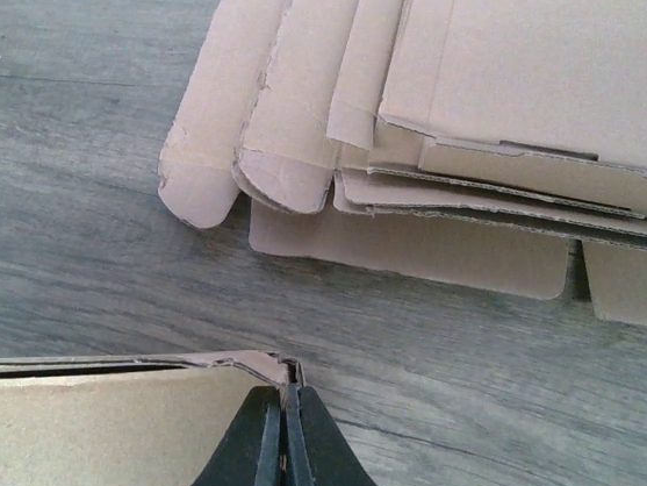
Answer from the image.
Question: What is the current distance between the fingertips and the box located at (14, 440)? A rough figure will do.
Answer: The fingertips are 0.07 metres from the box located at (14, 440).

